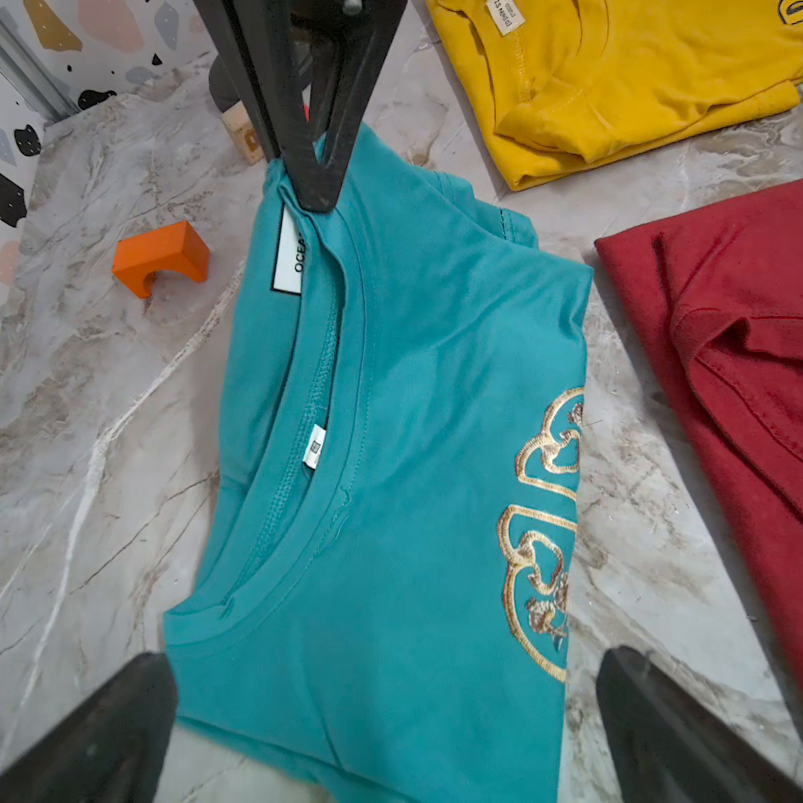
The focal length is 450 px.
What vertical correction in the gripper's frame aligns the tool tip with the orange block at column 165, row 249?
Move the gripper 0.041 metres up.
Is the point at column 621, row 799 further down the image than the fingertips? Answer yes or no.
Yes.
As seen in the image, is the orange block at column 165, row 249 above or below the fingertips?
In the image, the orange block at column 165, row 249 is above the fingertips.
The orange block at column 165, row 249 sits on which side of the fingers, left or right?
That's left.
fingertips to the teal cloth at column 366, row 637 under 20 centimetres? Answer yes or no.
yes
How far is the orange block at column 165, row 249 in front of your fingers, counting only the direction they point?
0.268 metres in the pointing direction.
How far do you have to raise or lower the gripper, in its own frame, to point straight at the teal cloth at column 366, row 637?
The gripper should go 0.082 metres down.
